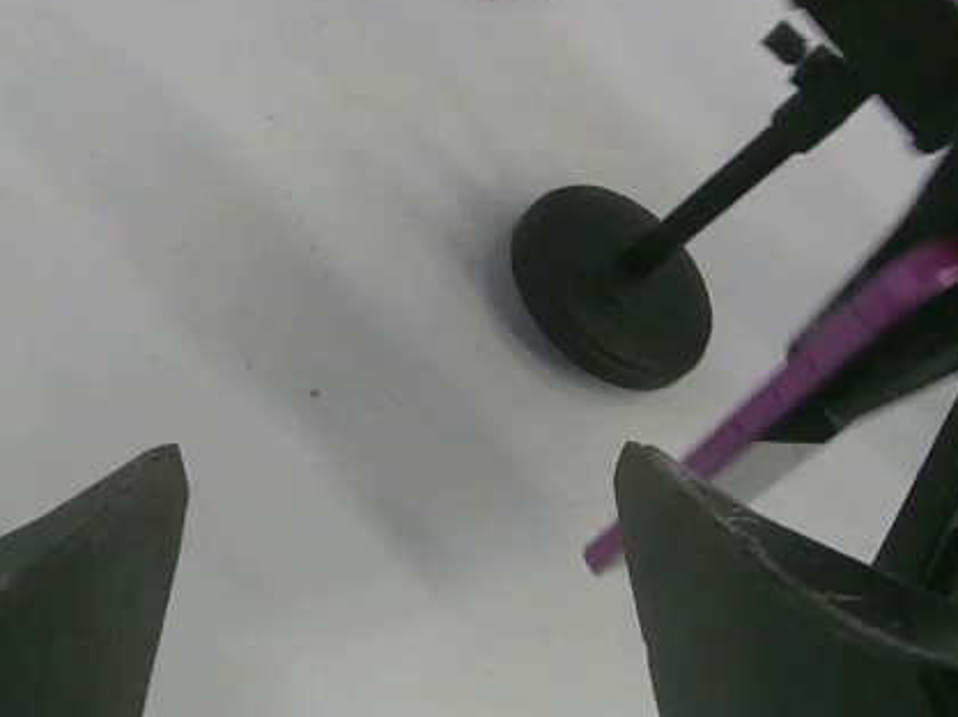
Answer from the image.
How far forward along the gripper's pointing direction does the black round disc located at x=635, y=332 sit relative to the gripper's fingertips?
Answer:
199 mm
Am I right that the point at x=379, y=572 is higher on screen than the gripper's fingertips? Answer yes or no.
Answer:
no
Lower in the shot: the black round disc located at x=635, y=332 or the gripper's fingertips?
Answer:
the gripper's fingertips
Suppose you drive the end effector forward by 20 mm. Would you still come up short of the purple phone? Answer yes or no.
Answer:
yes
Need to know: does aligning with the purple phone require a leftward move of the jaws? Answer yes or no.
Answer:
no
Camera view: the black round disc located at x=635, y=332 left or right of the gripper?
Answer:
right
